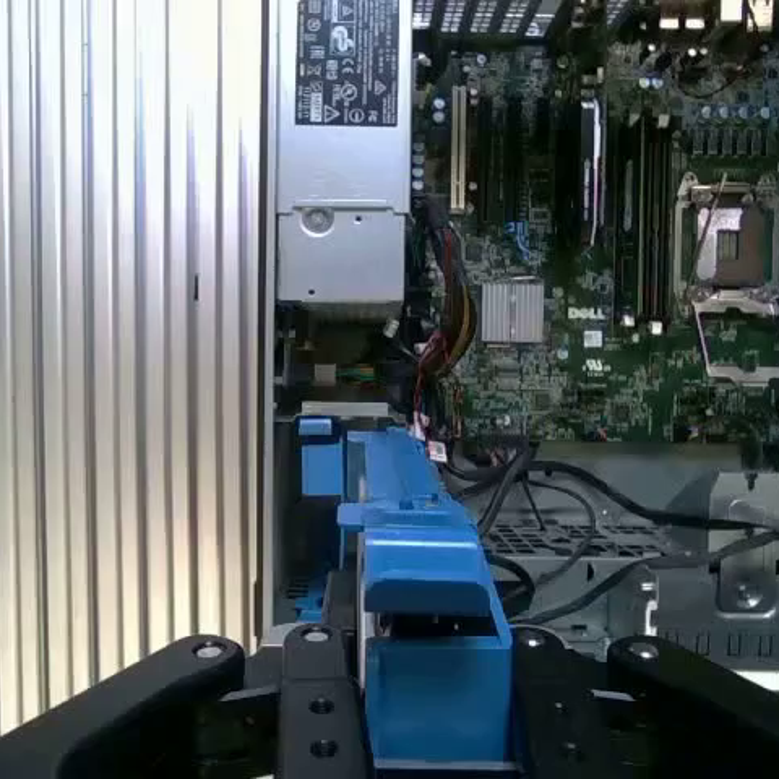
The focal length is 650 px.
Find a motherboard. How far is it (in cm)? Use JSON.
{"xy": [645, 198], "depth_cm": 44.4}
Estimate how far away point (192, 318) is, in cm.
48.0
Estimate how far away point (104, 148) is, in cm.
47.3
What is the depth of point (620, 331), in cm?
45.8
